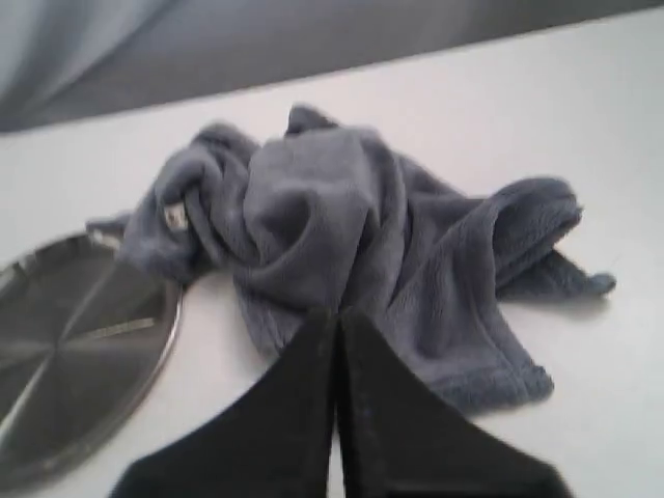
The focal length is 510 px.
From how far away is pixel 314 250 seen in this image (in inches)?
14.34

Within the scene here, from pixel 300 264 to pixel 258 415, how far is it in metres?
0.298

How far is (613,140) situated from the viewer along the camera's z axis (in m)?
0.451

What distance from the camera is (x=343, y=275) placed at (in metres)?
0.372

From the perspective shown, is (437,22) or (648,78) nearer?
(648,78)

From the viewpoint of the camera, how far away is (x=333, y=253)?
366mm

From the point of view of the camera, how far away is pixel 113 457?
378mm

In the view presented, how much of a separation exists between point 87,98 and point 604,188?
121.1cm

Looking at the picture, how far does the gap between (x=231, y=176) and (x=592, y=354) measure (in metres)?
0.318

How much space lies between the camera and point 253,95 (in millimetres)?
674

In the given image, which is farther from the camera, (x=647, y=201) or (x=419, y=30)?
(x=419, y=30)

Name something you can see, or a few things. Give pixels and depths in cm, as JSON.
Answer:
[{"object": "towel", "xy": [311, 196], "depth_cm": 36.9}, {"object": "plate", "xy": [62, 343], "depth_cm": 46.4}]

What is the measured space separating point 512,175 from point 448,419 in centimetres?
41.6

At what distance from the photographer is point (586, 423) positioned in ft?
1.014

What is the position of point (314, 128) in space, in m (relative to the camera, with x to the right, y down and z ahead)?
(-0.015, -0.093, 0.474)

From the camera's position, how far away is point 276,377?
83 mm

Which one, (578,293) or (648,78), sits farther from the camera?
(648,78)

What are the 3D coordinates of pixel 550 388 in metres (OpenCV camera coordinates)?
(0.137, 0.100, 0.323)
